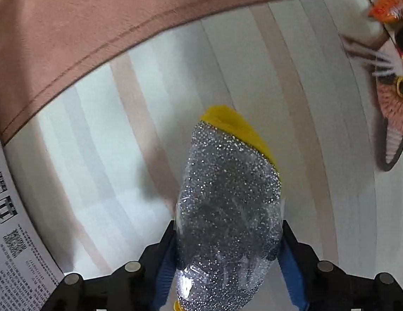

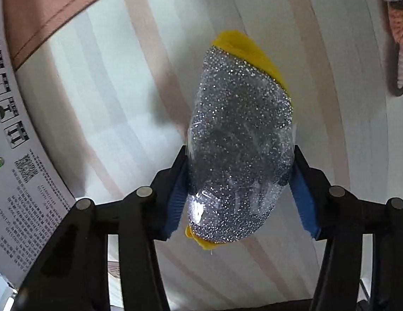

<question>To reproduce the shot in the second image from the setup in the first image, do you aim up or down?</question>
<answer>down</answer>
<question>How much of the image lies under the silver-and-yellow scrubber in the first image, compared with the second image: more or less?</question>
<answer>less</answer>
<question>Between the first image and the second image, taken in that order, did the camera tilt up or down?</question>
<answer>down</answer>
